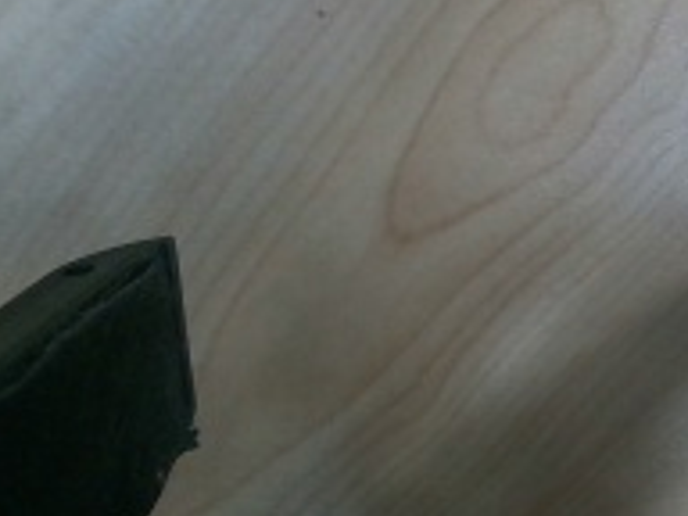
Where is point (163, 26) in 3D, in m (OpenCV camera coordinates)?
(-0.025, -0.033, 0.117)

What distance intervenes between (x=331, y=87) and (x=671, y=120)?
50mm

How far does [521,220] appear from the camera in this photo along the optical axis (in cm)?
11.3

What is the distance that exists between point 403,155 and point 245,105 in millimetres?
24

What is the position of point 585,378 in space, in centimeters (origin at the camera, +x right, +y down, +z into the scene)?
(3.7, 1.8, 11.5)

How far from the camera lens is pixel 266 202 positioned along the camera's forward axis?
0.387 ft

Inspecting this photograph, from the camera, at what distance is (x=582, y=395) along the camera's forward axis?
11.5cm

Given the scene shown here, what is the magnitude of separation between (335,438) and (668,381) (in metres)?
0.052

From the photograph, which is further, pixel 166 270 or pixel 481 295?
pixel 481 295

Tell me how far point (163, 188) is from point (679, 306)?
0.258 ft

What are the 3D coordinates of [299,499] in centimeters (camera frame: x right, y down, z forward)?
(-0.6, 3.7, 12.4)

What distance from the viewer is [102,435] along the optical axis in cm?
7.7

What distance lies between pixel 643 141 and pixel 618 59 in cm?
1.3

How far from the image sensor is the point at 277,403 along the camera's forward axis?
0.400 feet

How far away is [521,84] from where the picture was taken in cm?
11.0

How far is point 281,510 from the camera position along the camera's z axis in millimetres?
124

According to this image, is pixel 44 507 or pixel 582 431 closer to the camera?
pixel 44 507

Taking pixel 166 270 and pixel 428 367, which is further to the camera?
pixel 428 367

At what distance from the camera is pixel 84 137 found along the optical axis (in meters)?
0.120

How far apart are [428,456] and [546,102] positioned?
0.057m

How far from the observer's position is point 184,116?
0.118m
